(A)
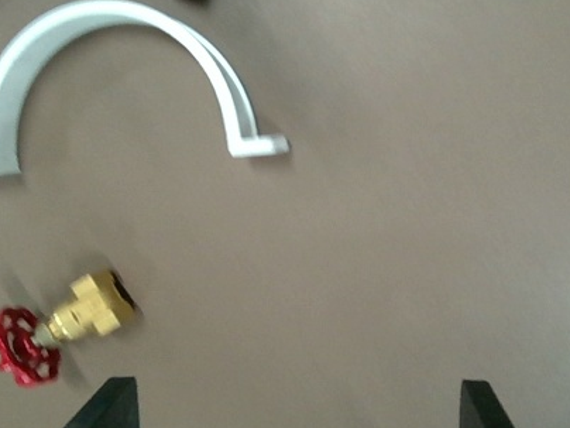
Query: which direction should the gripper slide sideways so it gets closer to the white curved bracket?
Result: left
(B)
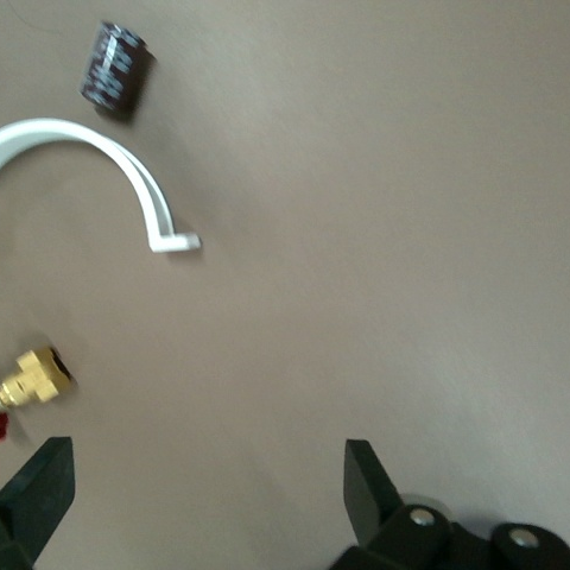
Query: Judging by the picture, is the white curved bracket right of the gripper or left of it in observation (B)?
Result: left
